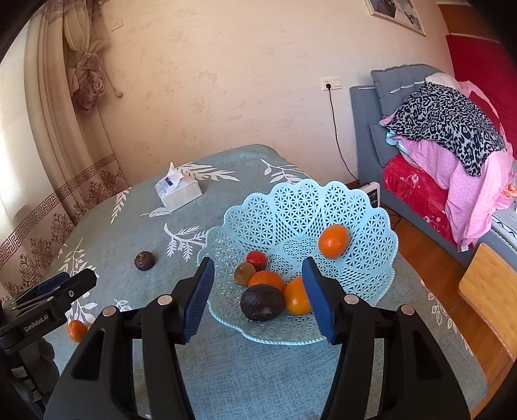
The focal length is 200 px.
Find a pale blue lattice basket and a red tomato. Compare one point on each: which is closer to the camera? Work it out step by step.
Pale blue lattice basket: at (282, 223), depth ≈ 28.4 cm
Red tomato: at (257, 258), depth ≈ 23.4 cm
Depths: 23.4 < 28.4
Closer: red tomato
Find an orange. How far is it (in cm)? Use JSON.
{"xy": [295, 296], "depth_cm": 17.1}
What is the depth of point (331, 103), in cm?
120.7
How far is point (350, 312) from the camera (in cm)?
6.6
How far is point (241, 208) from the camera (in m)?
0.280
